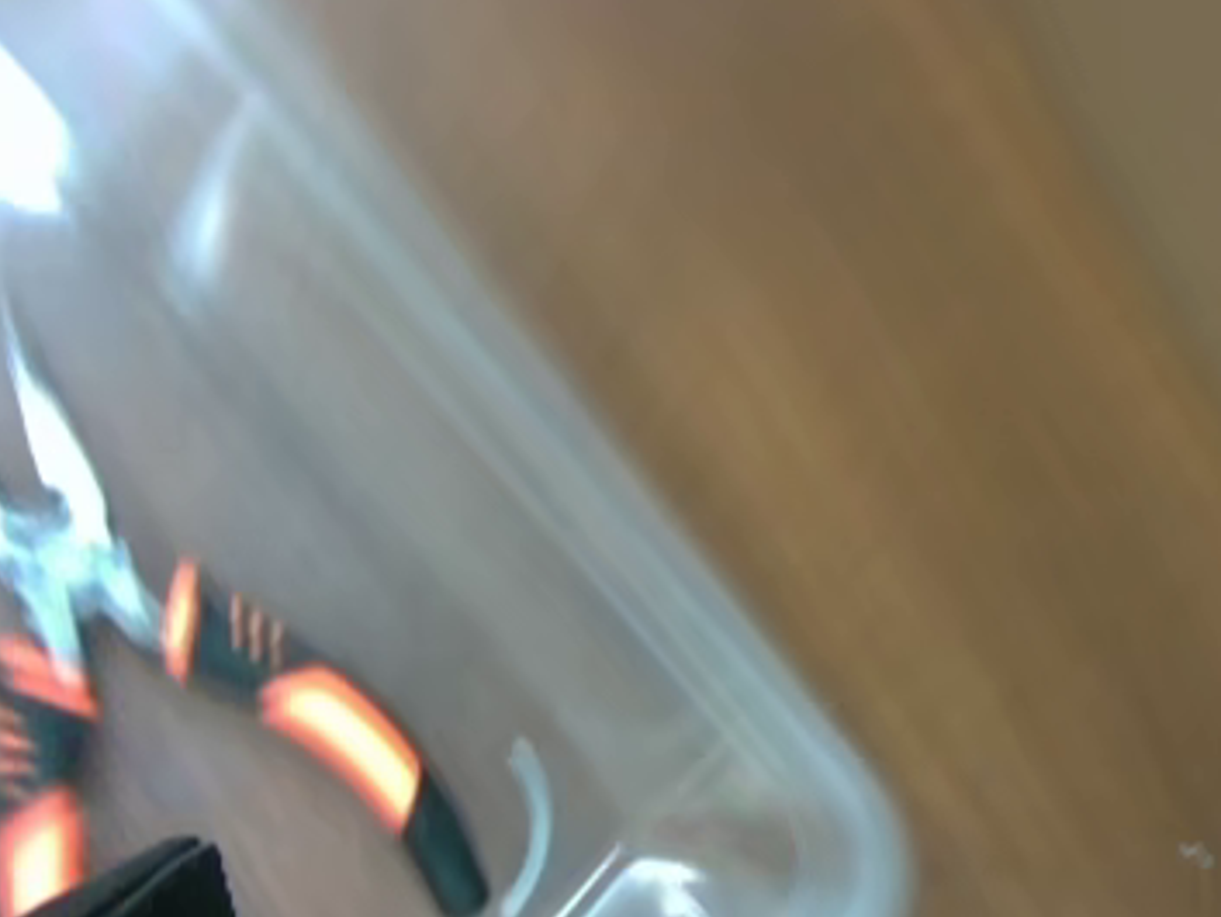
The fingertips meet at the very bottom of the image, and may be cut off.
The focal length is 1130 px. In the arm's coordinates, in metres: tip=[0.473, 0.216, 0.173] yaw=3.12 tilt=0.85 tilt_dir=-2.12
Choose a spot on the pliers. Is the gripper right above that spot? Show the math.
Pliers: at (53, 548)
Going straight down, the gripper lands at: (372, 841)
Offset right in the picture ≈ -0.071 m
Offset up in the picture ≈ 0.060 m
Picture right, in the arm's axes = (cos(yaw), sin(yaw)) = (cos(3.12), sin(3.12)) = (-1.000, 0.022)
Picture up, in the arm's axes = (-sin(yaw), cos(yaw)) = (-0.022, -1.000)
Move = offset right × picture right + offset up × picture up = -0.071 × (-1.000, 0.022) + 0.060 × (-0.022, -1.000) = (0.070, -0.062) m
Goal = tip + move = (0.473, 0.216) + (0.070, -0.062) = (0.543, 0.154) m
Distance to move = √(0.070² + (-0.062)²) = 0.094 m
Lined up (within 0.02 m)? 0.094 ≥ 0.02, so no
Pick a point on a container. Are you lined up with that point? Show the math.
Container: at (15, 119)
Going straight down, the gripper lands at: (372, 841)
Offset right in the picture ≈ -0.094 m
Offset up in the picture ≈ 0.158 m
Picture right, in the arm's axes = (cos(yaw), sin(yaw)) = (cos(3.12), sin(3.12)) = (-1.000, 0.022)
Picture up, in the arm's axes = (-sin(yaw), cos(yaw)) = (-0.022, -1.000)
Move = offset right × picture right + offset up × picture up = -0.094 × (-1.000, 0.022) + 0.158 × (-0.022, -1.000) = (0.091, -0.160) m
Goal = tip + move = (0.473, 0.216) + (0.091, -0.160) = (0.564, 0.056) m
Distance to move = √(0.091² + (-0.160)²) = 0.184 m
Lined up (within 0.02 m)? 0.184 ≥ 0.02, so no
